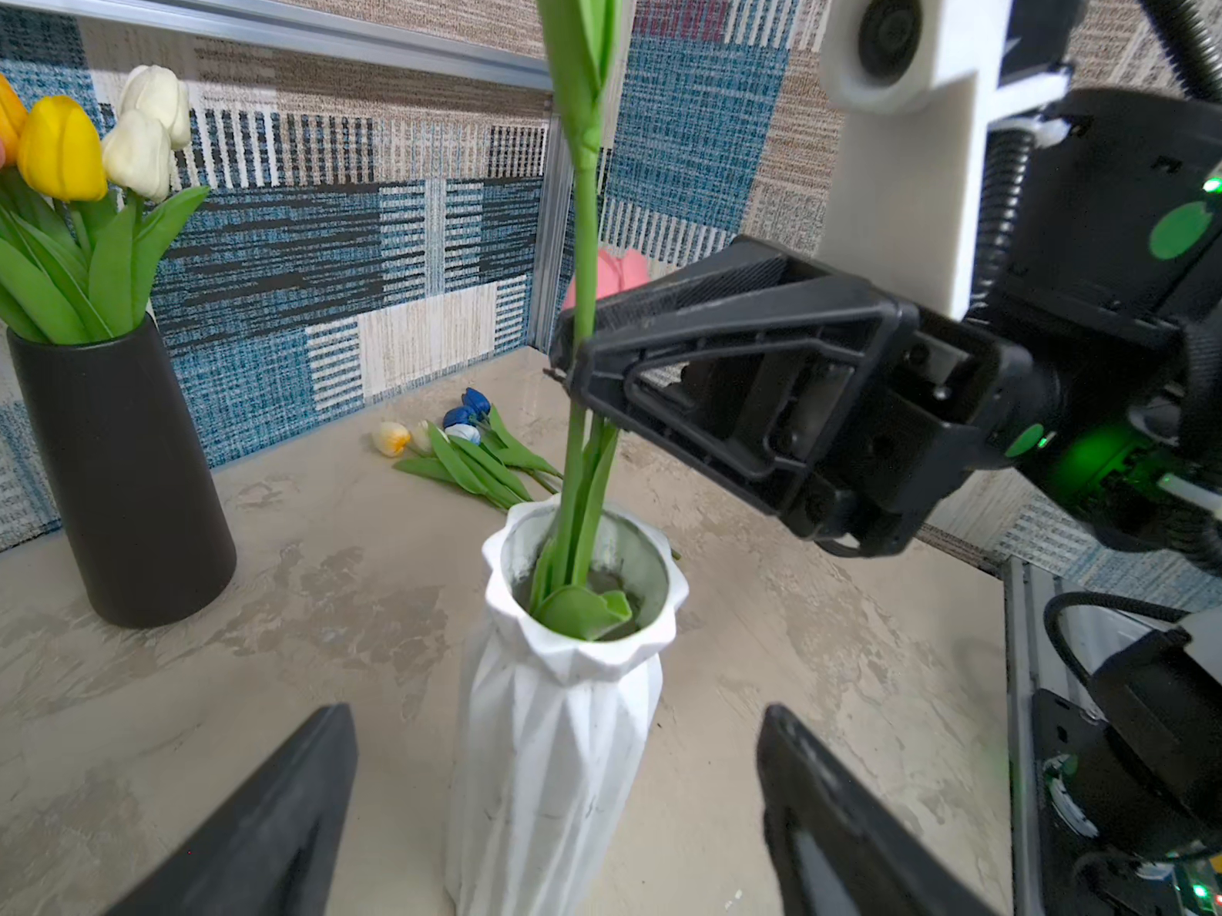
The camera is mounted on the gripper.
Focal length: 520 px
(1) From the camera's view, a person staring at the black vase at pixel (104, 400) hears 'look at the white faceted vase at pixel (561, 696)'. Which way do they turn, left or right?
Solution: right
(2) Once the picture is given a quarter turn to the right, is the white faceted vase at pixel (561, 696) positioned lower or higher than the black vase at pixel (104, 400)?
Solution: lower
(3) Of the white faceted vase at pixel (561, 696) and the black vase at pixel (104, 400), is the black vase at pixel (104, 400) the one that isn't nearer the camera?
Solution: yes
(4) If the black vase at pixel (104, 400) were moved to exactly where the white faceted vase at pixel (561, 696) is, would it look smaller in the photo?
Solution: no
